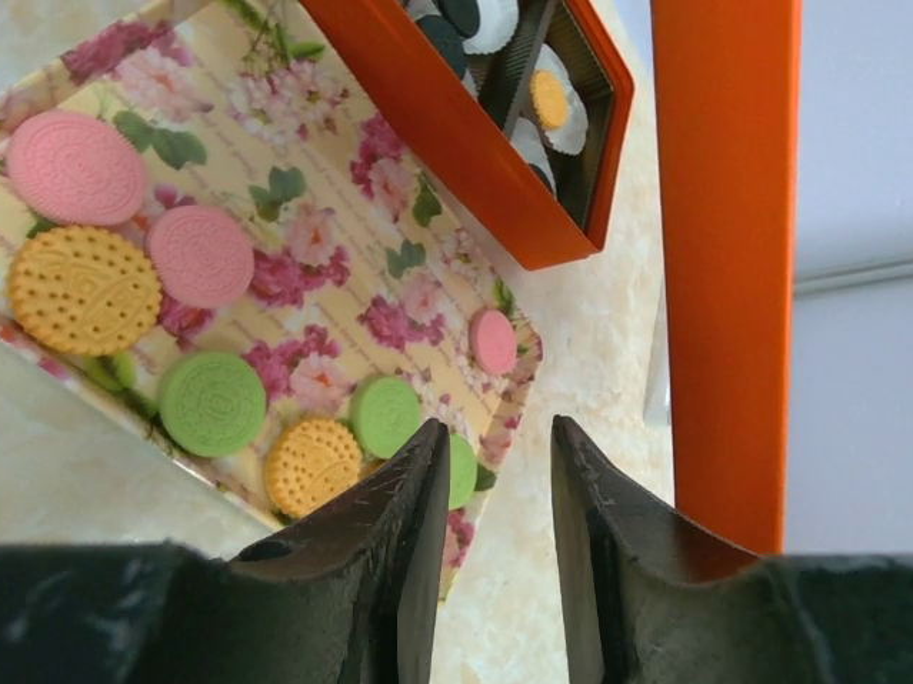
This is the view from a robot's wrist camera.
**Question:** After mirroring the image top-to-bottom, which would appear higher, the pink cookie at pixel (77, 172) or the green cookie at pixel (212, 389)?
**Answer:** The green cookie.

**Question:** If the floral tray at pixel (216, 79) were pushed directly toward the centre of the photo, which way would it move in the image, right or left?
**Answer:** Right.

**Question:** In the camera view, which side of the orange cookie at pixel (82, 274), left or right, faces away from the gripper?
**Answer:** Left.

